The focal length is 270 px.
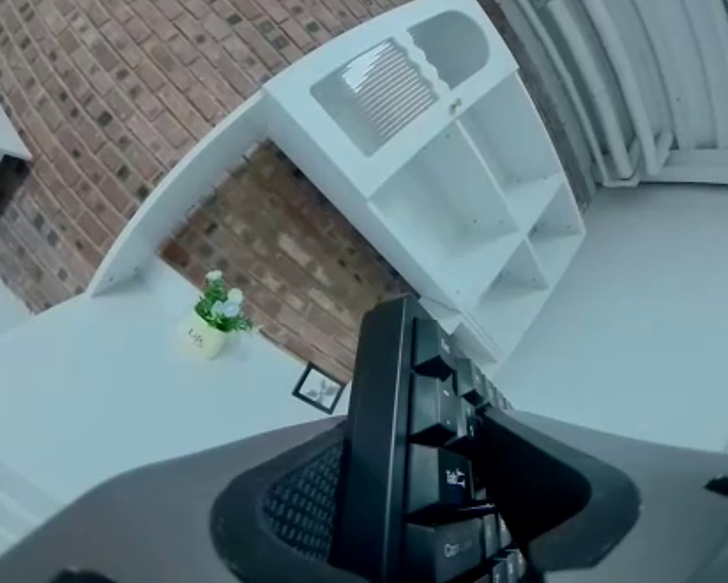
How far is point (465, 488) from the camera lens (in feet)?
0.28

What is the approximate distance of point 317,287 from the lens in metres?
0.86

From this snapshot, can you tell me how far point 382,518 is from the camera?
6.8 centimetres

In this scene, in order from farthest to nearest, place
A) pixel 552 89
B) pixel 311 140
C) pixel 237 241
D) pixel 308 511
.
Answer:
pixel 552 89 > pixel 237 241 > pixel 311 140 > pixel 308 511

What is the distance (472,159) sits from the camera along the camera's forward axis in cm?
62.6

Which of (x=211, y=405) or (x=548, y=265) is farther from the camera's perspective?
(x=548, y=265)

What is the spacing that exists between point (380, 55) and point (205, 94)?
517 mm

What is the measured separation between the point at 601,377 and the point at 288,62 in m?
1.55

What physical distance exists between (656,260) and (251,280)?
1.66m

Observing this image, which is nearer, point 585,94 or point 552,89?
point 585,94

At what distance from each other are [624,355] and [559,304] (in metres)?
0.41

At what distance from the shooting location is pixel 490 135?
82.7 cm

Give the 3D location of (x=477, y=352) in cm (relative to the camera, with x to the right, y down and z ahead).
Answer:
(39.6, 22.2, 87.6)

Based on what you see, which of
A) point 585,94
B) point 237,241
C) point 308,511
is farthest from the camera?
point 585,94

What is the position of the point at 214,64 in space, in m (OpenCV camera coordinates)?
(-0.467, -0.638, 0.605)

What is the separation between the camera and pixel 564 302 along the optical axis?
106.3 cm

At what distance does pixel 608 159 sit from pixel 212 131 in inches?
69.21

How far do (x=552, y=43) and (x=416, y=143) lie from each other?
3.658ft

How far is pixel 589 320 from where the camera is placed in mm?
917

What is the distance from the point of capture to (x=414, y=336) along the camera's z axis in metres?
0.11

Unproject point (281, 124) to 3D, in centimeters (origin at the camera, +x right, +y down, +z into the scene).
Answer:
(-18.6, -34.8, 51.3)

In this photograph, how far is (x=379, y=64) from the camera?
0.47 m

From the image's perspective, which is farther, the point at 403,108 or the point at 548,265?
the point at 548,265
